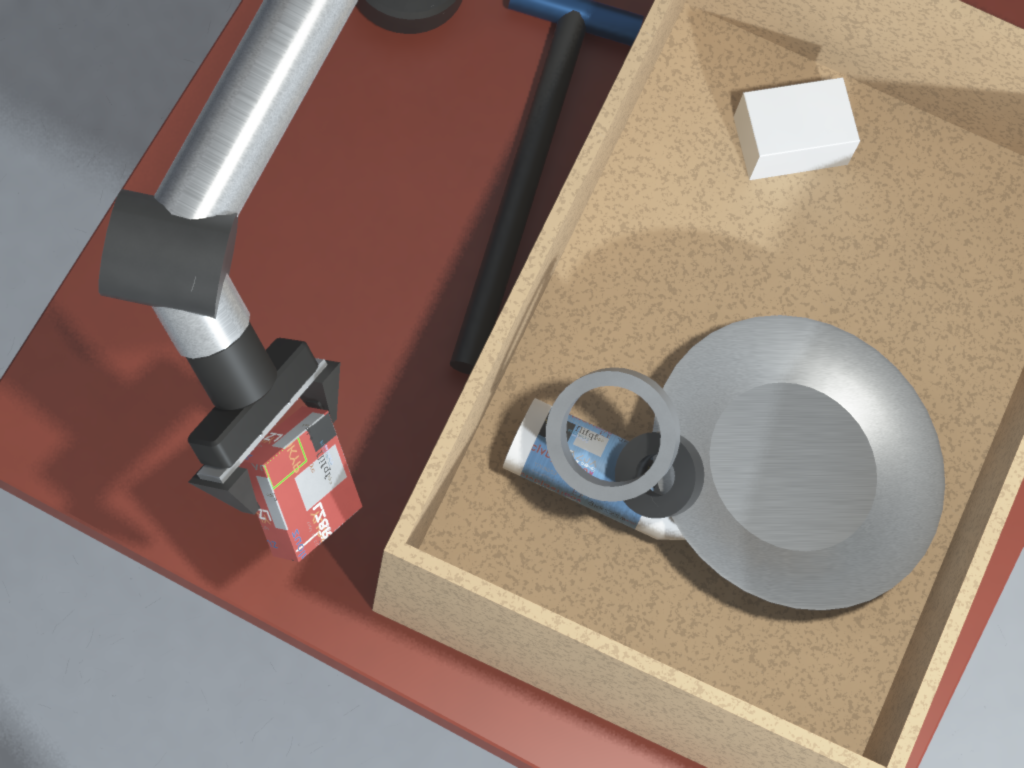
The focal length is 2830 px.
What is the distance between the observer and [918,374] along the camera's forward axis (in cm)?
228.4

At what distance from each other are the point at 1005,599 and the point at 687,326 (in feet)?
3.383

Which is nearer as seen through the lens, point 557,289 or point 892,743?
point 892,743

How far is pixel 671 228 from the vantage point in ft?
7.565

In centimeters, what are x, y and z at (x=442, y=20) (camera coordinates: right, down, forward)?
(-5.7, -30.0, 233.7)

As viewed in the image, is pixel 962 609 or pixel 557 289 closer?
pixel 962 609

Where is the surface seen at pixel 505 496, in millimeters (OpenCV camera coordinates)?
(-5, 88, 2217)

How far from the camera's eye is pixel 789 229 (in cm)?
231.6

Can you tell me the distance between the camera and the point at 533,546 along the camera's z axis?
2206 mm

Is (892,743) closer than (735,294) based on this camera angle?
Yes

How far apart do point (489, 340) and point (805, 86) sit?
1.313 feet

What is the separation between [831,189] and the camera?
7.648 ft

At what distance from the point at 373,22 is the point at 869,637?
2.123 ft

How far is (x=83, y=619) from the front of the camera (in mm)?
3070

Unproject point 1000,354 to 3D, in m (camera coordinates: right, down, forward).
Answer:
(0.397, -0.024, 2.297)

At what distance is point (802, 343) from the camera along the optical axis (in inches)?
88.08

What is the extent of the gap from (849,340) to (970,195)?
0.626ft

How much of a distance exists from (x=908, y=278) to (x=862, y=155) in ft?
0.371

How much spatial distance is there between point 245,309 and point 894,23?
0.619 m

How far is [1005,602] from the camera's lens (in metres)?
3.177

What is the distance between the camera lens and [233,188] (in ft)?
6.300
